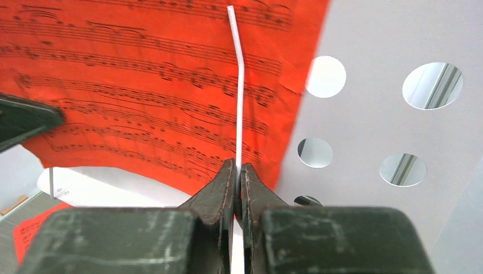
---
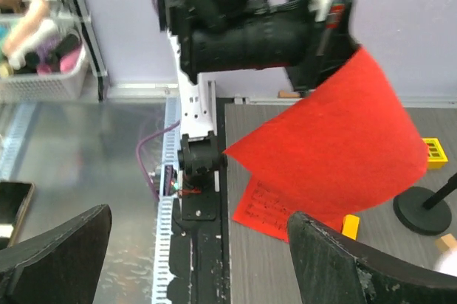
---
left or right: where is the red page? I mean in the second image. right
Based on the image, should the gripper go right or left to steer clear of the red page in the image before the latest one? right
